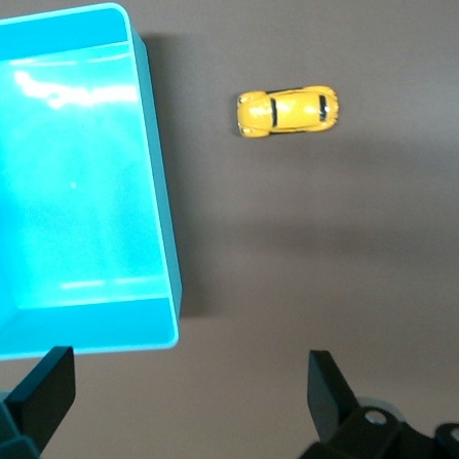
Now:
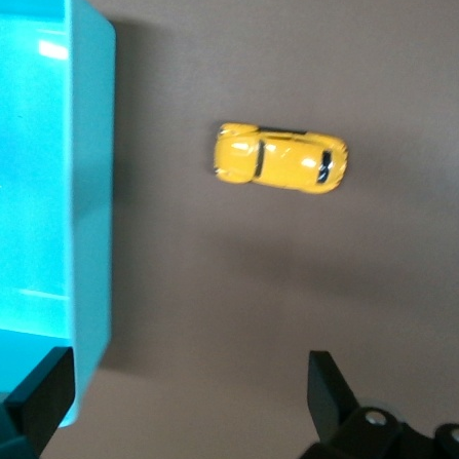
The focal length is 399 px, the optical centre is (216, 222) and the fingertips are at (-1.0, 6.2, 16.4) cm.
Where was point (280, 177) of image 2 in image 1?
[291, 124]
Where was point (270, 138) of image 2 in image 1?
[278, 95]
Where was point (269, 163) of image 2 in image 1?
[281, 115]
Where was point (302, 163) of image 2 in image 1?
[305, 111]
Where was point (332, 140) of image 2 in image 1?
[323, 88]
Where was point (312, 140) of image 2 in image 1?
[309, 90]
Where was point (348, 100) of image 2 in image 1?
[328, 56]
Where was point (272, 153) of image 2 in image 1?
[282, 107]
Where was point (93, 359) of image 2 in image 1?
[178, 310]
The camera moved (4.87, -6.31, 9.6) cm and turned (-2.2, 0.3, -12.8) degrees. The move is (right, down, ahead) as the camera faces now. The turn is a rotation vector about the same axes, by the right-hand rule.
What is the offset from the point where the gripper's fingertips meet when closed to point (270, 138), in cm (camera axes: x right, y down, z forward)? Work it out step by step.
Same point in image 1: (278, 95)
Lens distortion: small
With the camera's turn undone = (278, 95) rotated by (2.2, -0.3, 12.8) degrees = (305, 95)
Disparity in y = 95 - 138 = -43 px
Pixels from centre = 95 - 222 = -127 px
Depth = (focal length * move down - pixels from centre * move ahead) / disparity = (399 * (-6.31) - (-127) * 9.6) / (-43) = (-2517.69 - (-1219.2)) / (-43) = -1298.49 / (-43) = 30.2 cm
Right of the camera = (x - centre x) * depth / focal length = (270 - 216) * 30.2 / 399 = 4.1 cm
Down from the camera = (y - centre y) * depth / focal length = (138 - 222) * 30.2 / 399 = -6.4 cm
From the fingertips = (right, down, depth) - fingertips = (4.1, -6.4, 30.2) - (-1.0, 6.2, 16.4) = (5.1, -12.6, 13.8) cm
Between the fingers? no
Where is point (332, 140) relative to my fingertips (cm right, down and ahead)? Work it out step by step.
Same point in image 1: (323, 88)
Lens distortion: small
With the camera's turn undone = (323, 88) rotated by (2.2, -0.3, 12.8) degrees = (351, 98)
Disparity in y = 98 - 140 = -42 px
Pixels from centre = 98 - 222 = -124 px
Depth = (focal length * move down - pixels from centre * move ahead) / disparity = (399 * (-6.31) - (-124) * 9.6) / (-42) = (-2517.69 - (-1190.4)) / (-42) = -1327.29 / (-42) = 31.6 cm
Right of the camera = (x - centre x) * depth / focal length = (332 - 216) * 31.6 / 399 = 9.2 cm
Down from the camera = (y - centre y) * depth / focal length = (140 - 222) * 31.6 / 399 = -6.5 cm
From the fingertips = (right, down, depth) - fingertips = (9.2, -6.5, 31.6) - (-1.0, 6.2, 16.4) = (10.2, -12.7, 15.2) cm
Between the fingers? no
